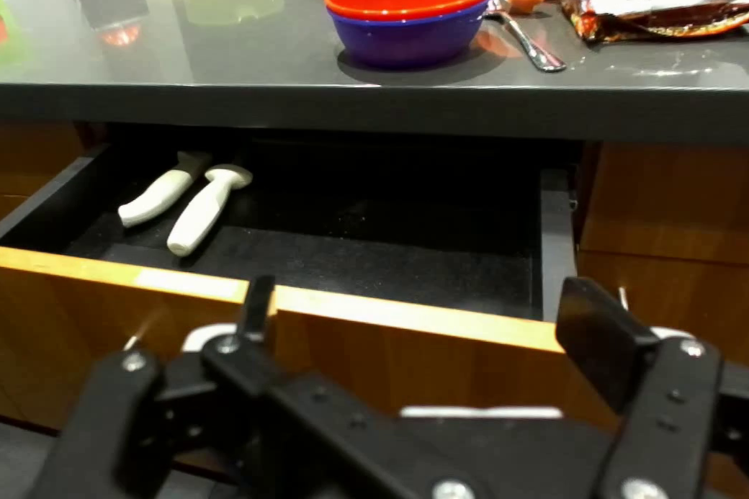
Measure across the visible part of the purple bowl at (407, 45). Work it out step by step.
Real size: about 10.9 cm
Opposite edges: (342, 41), (477, 30)
Size in pixels = sqrt((477 - 342)^2 + (41 - 30)^2) = 135 px
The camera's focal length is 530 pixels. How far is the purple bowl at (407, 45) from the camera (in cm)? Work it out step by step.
Distance = focal length * real size / size in pixels = 530 * 10.9 / 135 = 42.8 cm
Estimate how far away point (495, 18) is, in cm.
50.5
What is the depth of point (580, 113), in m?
0.38
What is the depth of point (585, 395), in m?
0.27
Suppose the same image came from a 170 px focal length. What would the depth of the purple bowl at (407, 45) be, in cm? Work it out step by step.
Distance = focal length * real size / size in pixels = 170 * 10.9 / 135 = 13.7 cm
